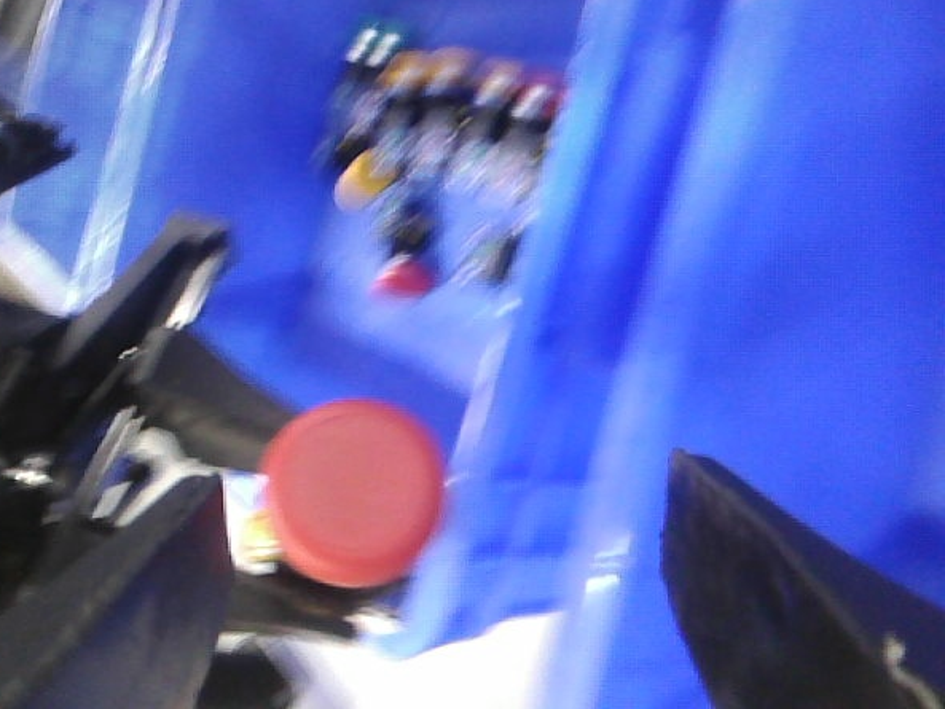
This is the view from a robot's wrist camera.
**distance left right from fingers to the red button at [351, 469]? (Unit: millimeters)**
17 left

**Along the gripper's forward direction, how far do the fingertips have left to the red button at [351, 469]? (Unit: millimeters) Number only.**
28

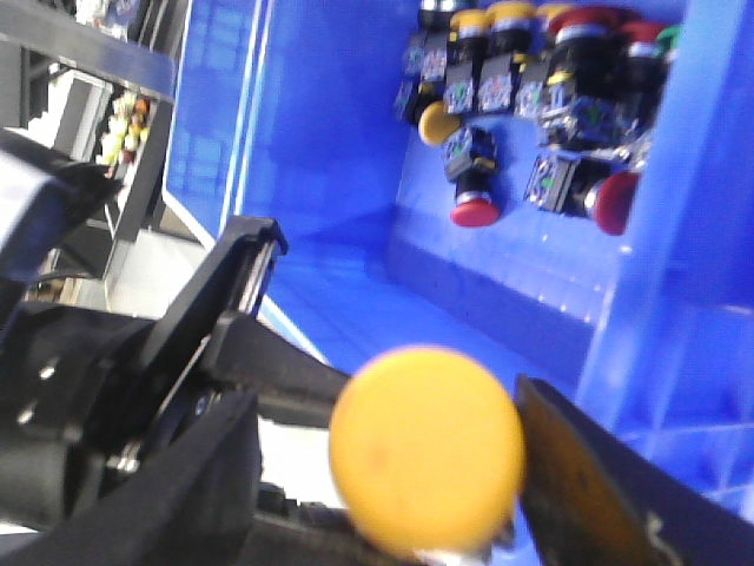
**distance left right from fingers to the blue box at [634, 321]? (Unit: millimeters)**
71 right

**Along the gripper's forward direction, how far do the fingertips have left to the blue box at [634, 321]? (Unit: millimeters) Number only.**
47

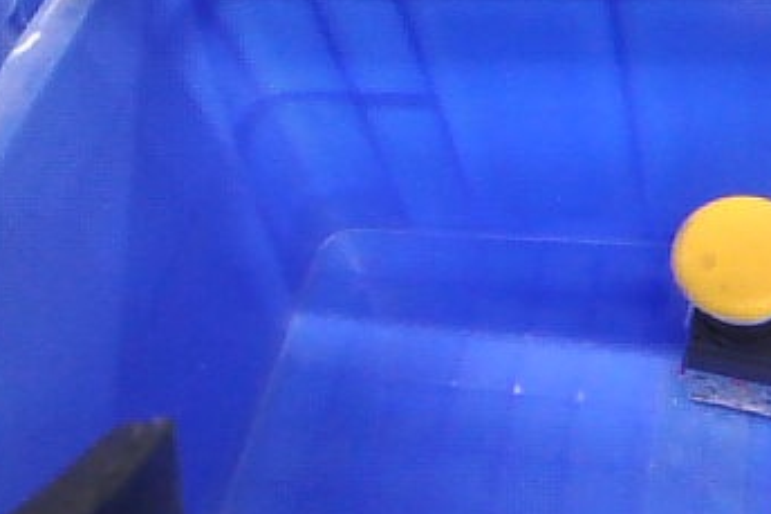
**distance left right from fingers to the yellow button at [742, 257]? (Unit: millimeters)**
71 right

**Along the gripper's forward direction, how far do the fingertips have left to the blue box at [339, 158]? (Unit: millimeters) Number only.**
267

